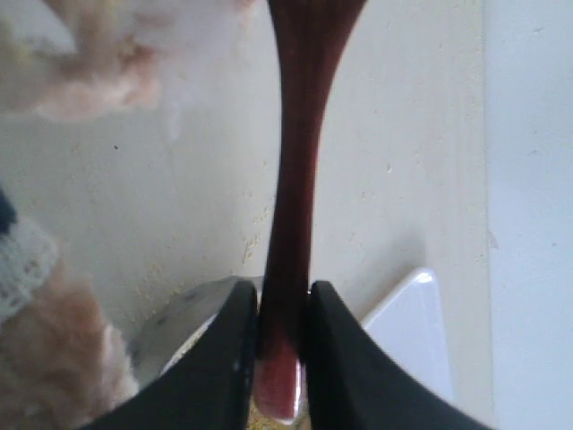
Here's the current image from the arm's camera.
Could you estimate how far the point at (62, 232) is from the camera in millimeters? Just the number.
201
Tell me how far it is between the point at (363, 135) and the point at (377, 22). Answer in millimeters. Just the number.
80
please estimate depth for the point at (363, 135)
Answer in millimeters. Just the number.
328
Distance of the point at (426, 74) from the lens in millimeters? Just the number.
367
